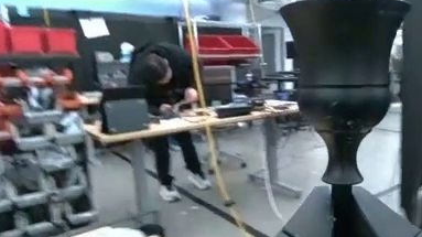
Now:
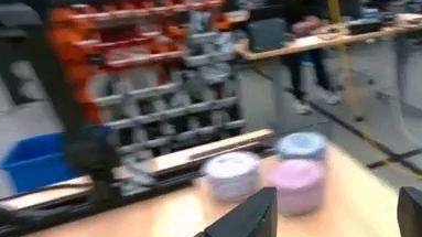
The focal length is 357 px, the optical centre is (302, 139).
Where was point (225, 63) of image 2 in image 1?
[71, 146]
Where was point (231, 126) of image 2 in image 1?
[78, 220]
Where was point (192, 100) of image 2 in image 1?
[19, 192]
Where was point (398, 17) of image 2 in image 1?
[266, 102]
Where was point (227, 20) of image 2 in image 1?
[80, 99]
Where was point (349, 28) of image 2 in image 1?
[218, 111]
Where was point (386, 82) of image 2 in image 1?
[257, 164]
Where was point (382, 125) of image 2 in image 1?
[255, 208]
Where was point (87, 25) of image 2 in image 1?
out of view
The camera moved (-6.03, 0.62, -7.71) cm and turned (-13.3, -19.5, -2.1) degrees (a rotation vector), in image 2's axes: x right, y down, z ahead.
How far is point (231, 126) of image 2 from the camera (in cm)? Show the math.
In image 1: (78, 220)
Lens distortion: small
Corrected for the turn = (78, 220) rotated by (13.3, 19.5, 2.1) degrees = (224, 125)
Parallax in x = 224 - 231 = -7 px, too small to triangulate
Depth ≈ 257.7 cm
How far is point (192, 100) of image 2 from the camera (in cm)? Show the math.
In image 1: (19, 192)
Lens distortion: too large to triangulate
Depth ≈ 245.8 cm
